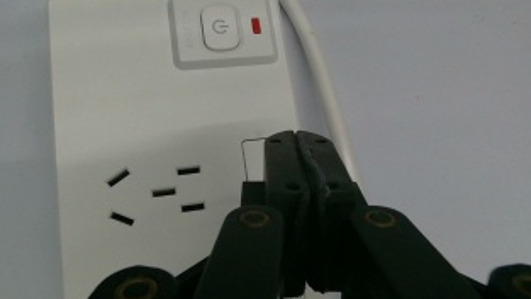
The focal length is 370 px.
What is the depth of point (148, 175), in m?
0.12
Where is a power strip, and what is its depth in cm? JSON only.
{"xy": [139, 109], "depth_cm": 12.8}
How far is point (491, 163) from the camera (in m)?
0.17
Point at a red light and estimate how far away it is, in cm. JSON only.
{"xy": [255, 26], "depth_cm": 13.9}
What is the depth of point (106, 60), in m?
0.13
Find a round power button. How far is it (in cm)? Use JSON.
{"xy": [219, 28], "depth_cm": 13.6}
